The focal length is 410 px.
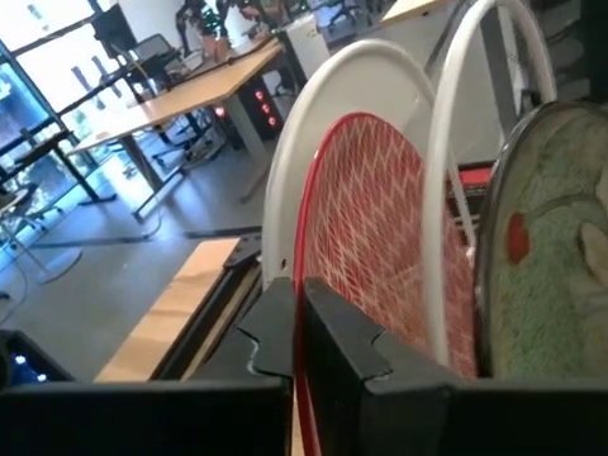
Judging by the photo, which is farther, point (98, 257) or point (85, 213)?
point (85, 213)

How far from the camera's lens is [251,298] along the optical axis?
0.44m

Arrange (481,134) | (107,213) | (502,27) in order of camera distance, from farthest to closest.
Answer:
(107,213)
(481,134)
(502,27)

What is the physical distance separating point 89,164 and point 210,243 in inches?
165.39

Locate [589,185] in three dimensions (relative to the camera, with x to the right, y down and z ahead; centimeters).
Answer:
(12.7, -1.9, 19.2)

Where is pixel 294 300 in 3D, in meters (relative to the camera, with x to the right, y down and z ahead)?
(-0.002, 0.016, 0.089)

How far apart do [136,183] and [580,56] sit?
139.20 inches

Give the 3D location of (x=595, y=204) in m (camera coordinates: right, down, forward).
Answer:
(0.131, -0.011, 0.194)

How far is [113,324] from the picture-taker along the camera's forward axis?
7.389 ft

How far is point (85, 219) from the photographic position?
391.2 cm

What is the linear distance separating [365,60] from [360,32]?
5.01 meters

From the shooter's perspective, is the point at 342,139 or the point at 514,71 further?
the point at 514,71

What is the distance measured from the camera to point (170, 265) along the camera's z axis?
2.53 metres

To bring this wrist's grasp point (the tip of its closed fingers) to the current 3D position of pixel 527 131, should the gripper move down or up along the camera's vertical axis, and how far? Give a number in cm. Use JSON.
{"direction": "up", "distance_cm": 5.3}

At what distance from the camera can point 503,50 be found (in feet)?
5.90

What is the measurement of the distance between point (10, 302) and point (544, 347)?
386.5cm

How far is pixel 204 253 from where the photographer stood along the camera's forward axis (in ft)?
1.97

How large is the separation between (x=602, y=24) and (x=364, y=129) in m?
2.15

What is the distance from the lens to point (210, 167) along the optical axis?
3.61m

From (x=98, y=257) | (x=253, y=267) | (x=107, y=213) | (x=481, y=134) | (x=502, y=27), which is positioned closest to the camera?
(x=253, y=267)

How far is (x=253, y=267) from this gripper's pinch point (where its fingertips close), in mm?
391

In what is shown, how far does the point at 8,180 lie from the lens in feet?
10.35

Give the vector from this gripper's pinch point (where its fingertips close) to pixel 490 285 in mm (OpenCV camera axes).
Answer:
(57, 1, 25)

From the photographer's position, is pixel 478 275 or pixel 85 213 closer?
pixel 478 275

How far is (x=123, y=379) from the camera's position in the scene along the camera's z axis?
1.464ft

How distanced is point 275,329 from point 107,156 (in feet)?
15.63

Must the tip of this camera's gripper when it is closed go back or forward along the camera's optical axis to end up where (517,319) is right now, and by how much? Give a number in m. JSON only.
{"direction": "forward", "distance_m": 0.036}
